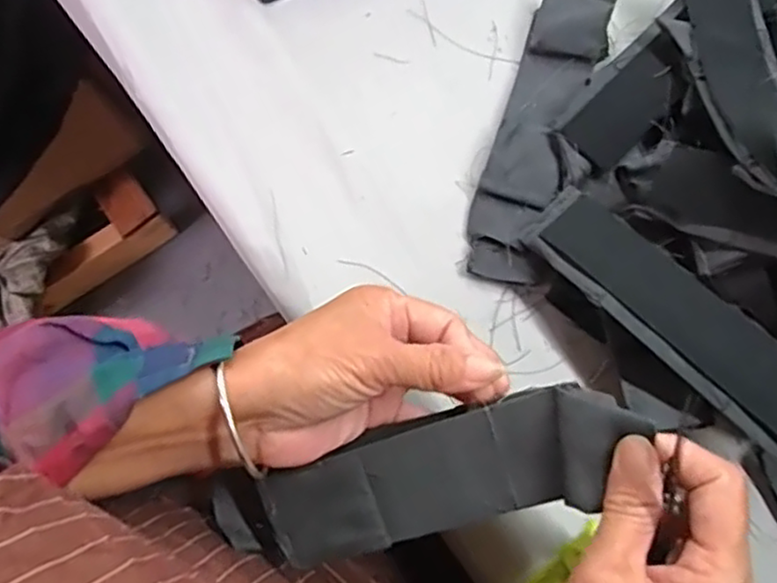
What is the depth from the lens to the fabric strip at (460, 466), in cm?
30.7
